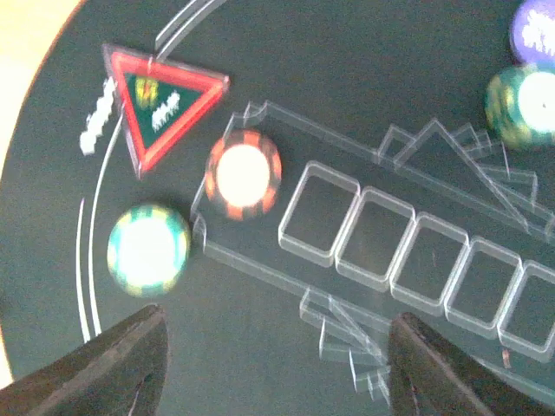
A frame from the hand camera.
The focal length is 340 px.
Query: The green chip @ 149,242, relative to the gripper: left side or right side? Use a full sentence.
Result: From the hand's current position, the green chip @ 149,242 is to the left.
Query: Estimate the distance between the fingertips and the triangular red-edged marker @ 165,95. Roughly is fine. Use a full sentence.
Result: From the fingertips, the distance to the triangular red-edged marker @ 165,95 comes to 15 cm.
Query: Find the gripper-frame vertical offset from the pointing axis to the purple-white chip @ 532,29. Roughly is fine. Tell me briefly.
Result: Shift 8 cm up.
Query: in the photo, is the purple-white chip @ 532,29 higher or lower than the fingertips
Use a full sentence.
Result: The purple-white chip @ 532,29 is higher in the photo.
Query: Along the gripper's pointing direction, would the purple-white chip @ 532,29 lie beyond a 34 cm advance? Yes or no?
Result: No
